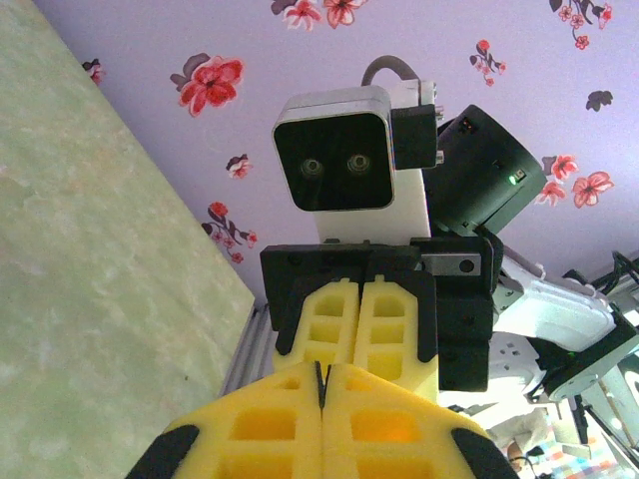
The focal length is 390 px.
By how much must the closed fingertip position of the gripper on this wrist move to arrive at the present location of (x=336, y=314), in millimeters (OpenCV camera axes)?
(5, -3, 45)

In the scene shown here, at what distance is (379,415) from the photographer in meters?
0.070

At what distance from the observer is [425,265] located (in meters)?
0.168

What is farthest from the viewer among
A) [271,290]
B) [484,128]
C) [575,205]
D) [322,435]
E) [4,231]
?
[575,205]

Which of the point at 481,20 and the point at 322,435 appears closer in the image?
the point at 322,435

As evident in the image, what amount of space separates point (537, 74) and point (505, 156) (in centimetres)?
51.5

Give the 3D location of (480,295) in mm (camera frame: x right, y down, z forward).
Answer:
(69, 24, 167)

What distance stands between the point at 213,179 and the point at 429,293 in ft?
1.942

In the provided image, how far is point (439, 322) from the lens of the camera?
0.170 m

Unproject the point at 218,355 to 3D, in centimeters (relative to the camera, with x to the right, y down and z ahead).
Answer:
(-12.4, 14.3, 48.0)

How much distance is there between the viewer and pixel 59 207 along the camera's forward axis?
1.230ft

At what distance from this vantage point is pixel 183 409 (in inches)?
14.78

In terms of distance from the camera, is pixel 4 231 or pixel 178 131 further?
pixel 178 131

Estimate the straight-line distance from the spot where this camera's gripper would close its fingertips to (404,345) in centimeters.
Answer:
3.7

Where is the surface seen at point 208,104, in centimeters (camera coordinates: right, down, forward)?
(-18.1, -22.0, 63.6)

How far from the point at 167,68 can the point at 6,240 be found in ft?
1.368

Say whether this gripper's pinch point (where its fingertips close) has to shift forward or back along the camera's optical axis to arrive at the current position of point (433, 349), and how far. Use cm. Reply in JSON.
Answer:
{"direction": "forward", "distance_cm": 2.3}

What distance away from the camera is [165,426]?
344mm

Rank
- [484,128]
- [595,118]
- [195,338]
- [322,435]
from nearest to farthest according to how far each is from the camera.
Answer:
1. [322,435]
2. [484,128]
3. [195,338]
4. [595,118]

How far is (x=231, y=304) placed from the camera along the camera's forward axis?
1.915ft

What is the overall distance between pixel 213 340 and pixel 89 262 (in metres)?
0.179

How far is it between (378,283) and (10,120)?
1.384ft

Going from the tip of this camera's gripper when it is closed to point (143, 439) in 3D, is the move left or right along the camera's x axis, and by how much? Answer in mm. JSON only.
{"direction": "left", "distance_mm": 145}

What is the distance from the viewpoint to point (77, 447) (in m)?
0.267

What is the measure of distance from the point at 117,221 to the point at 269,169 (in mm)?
284

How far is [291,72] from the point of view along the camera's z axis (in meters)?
0.624
